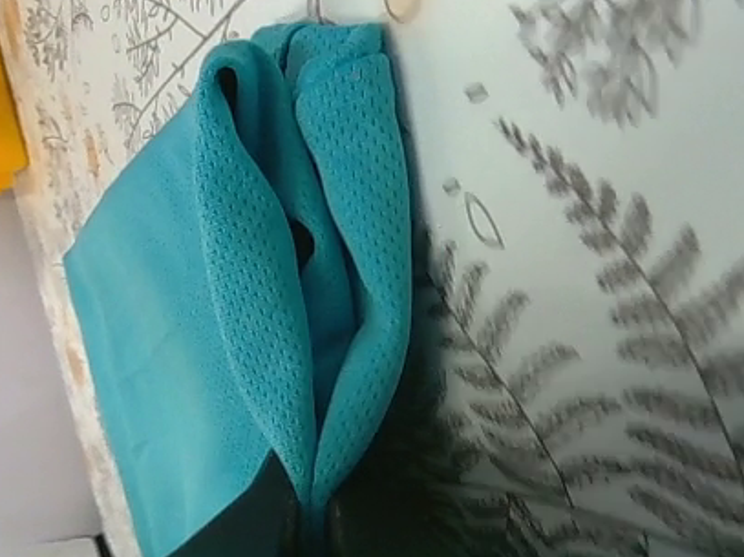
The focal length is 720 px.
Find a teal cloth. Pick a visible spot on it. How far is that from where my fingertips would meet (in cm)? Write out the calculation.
Where the fingertips would meet: pixel (317, 445), depth ~ 14.9 cm
Teal cloth: pixel (233, 355), depth ~ 11.5 cm
Forward = object depth - fingertip depth = 11.5 - 14.9 = -3.4 cm
Right of the fingertips ~ -1.3 cm
Down from the fingertips ~ -1.9 cm
Distance = sqrt(forward**2 + right**2 + down**2) = sqrt((-3.4)**2 + (-1.3)**2 + (-1.9)**2) = 4.1 cm
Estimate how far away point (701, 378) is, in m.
0.07
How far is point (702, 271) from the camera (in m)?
0.07
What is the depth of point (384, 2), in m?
0.10
